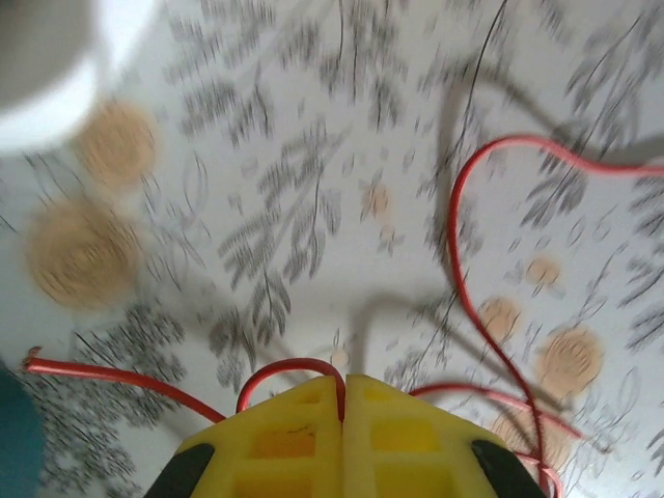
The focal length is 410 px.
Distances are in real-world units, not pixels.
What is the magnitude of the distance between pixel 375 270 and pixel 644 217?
0.379ft

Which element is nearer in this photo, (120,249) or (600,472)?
(120,249)

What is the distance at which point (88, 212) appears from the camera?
0.481ft

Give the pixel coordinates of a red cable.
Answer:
[453,239]

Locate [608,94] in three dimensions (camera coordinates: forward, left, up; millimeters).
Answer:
(160, -109, 62)

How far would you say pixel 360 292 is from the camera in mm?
158

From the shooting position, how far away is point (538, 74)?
0.515ft

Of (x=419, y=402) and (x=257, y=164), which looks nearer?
(x=419, y=402)

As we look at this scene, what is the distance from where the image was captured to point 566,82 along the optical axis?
15.8 cm

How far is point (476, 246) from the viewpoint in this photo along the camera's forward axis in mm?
161

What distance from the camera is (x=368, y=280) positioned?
0.158 metres

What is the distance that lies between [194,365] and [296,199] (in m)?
0.075

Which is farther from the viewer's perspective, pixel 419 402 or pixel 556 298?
pixel 556 298

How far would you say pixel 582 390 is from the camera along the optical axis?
171 mm

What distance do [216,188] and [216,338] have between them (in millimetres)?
57

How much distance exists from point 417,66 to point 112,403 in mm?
173

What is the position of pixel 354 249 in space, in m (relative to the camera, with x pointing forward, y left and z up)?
(0.157, -0.007, 0.000)

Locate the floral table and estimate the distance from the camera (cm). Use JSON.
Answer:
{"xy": [291, 208], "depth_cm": 15.3}

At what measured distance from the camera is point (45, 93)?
10.5cm
